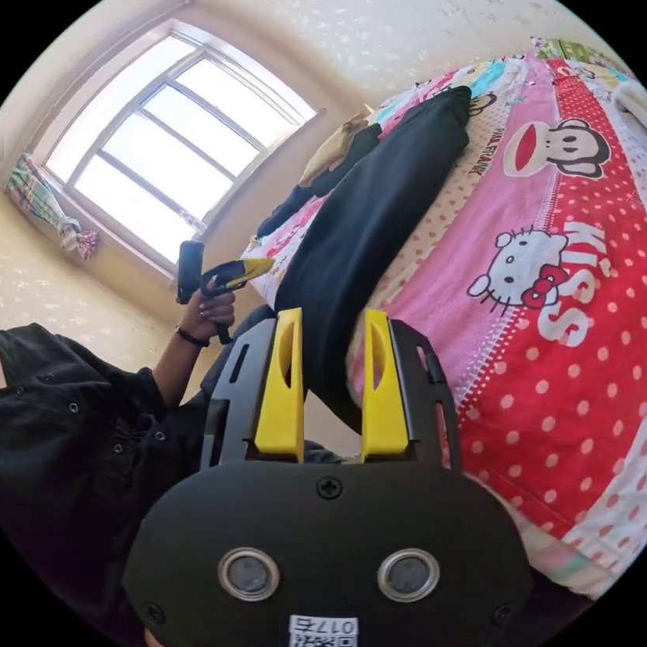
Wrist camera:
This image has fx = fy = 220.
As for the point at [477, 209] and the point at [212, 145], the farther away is the point at [212, 145].
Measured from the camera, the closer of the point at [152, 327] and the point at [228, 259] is the point at [152, 327].
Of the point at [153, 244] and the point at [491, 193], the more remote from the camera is the point at [153, 244].
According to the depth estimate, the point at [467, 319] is 14 cm from the camera.
